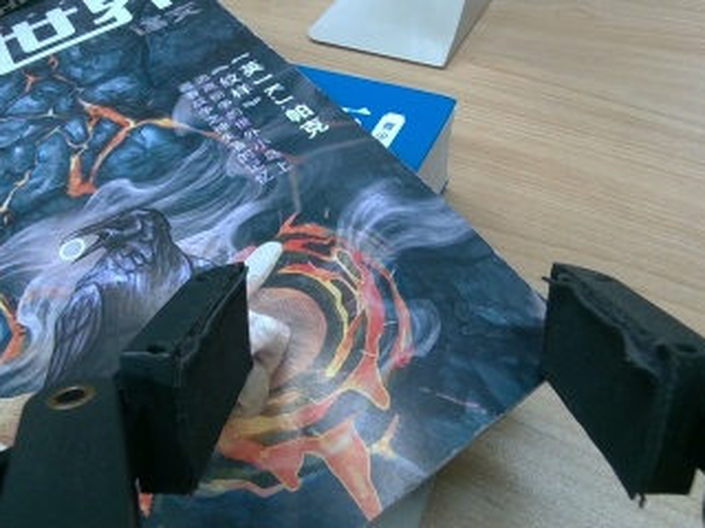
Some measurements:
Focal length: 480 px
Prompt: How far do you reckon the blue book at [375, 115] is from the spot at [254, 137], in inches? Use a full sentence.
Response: The Euclidean distance from the blue book at [375, 115] to the spot at [254, 137] measures 1.6 in.

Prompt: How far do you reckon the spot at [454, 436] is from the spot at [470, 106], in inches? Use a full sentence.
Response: The Euclidean distance from the spot at [454, 436] to the spot at [470, 106] measures 6.6 in.

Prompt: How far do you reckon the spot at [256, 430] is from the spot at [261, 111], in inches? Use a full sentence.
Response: The Euclidean distance from the spot at [256, 430] to the spot at [261, 111] measures 4.0 in.

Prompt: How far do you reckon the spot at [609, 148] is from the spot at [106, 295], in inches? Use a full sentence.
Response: The Euclidean distance from the spot at [609, 148] to the spot at [106, 295] measures 7.6 in.

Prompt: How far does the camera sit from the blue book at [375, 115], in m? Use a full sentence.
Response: The camera is separated from the blue book at [375, 115] by 0.158 m.

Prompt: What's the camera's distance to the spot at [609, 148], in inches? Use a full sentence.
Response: From the viewpoint of this photo, the spot at [609, 148] is 7.7 in away.

